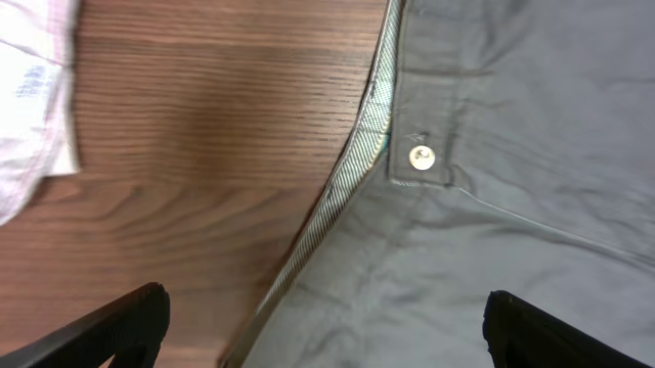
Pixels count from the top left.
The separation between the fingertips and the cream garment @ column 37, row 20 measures 22 cm.
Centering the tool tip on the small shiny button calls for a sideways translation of 6 cm to the right.
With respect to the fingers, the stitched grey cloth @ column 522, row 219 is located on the right.
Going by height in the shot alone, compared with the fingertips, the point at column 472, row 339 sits lower.
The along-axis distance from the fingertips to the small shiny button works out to 14 cm.
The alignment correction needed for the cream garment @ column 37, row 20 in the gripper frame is 16 cm to the left and 7 cm up.
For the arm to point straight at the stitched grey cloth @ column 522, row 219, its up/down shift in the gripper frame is 6 cm down.
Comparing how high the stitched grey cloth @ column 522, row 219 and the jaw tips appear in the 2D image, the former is higher.
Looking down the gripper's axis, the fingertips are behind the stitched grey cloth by 13 cm.
